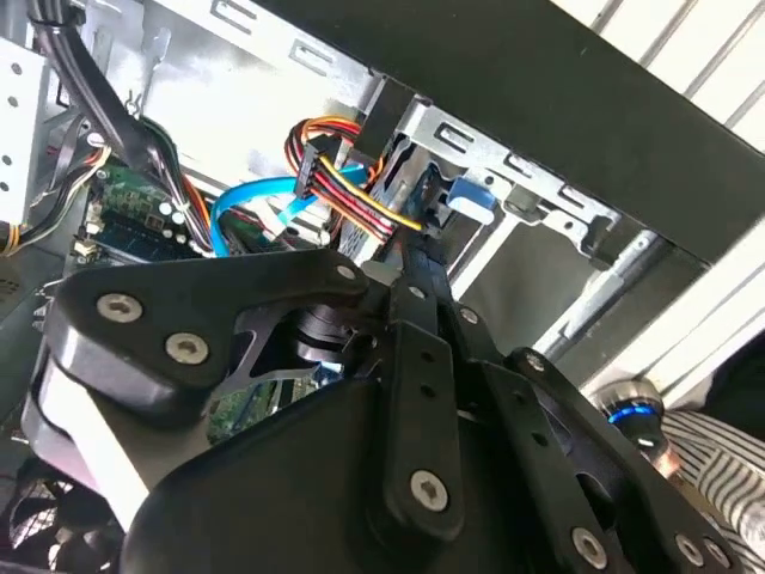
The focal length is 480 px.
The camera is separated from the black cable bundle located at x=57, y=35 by 15.5 cm.
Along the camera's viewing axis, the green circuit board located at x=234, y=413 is 42.9 cm out.
